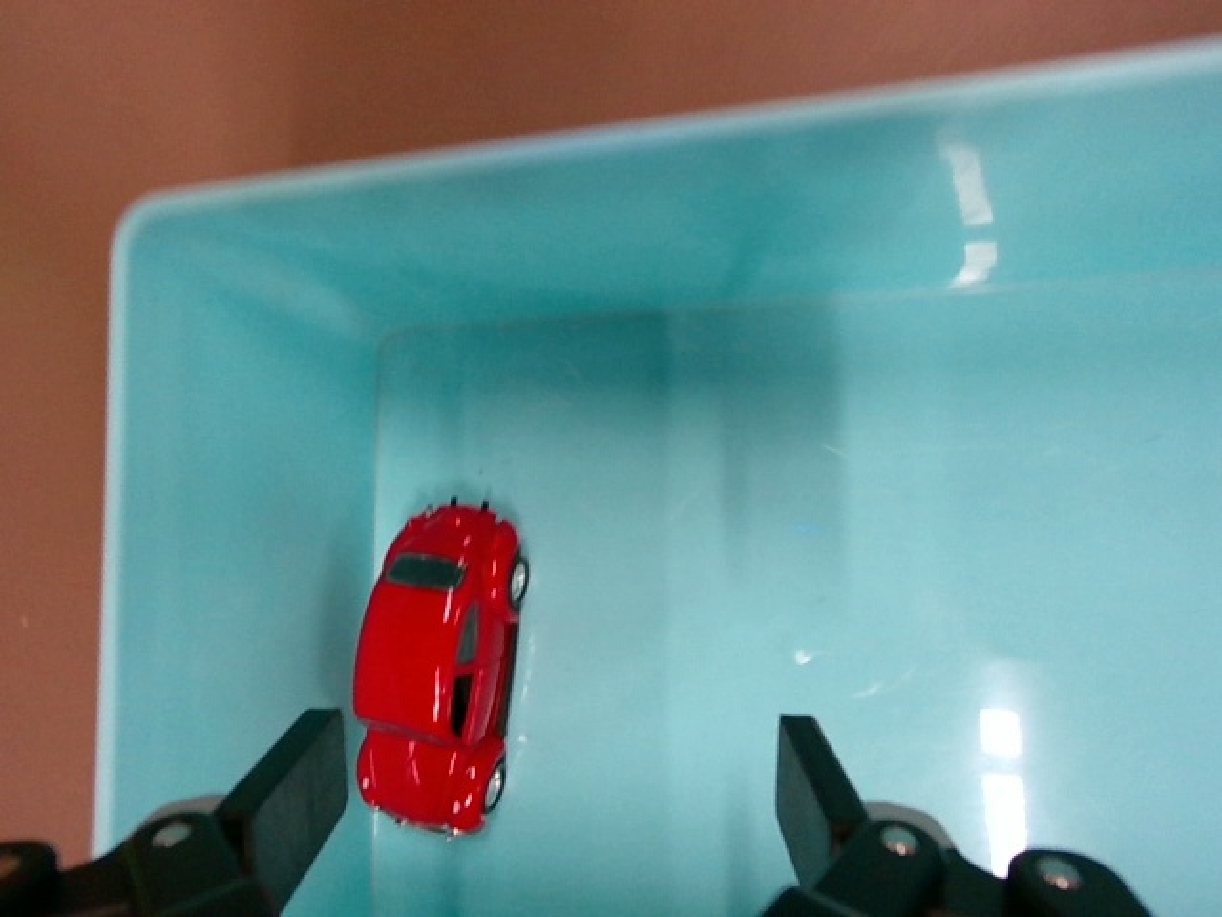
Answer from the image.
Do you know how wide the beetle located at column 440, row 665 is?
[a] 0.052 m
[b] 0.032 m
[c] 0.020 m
[a] 0.052 m
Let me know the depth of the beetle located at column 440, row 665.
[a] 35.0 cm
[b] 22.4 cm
[b] 22.4 cm
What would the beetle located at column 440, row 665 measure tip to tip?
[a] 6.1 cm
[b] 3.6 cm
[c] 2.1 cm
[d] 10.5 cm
[d] 10.5 cm
